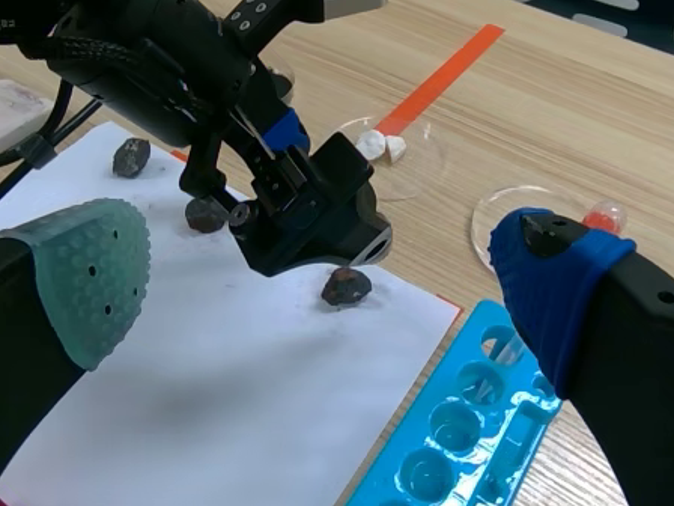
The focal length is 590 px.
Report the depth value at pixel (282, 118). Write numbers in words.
thirty-five centimetres
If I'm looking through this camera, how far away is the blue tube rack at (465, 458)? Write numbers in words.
twenty-eight centimetres
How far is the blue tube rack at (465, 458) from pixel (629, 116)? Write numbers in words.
thirty-four centimetres
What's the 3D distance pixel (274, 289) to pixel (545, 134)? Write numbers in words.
twenty-five centimetres
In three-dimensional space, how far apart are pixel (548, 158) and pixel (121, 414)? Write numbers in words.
thirty-four centimetres
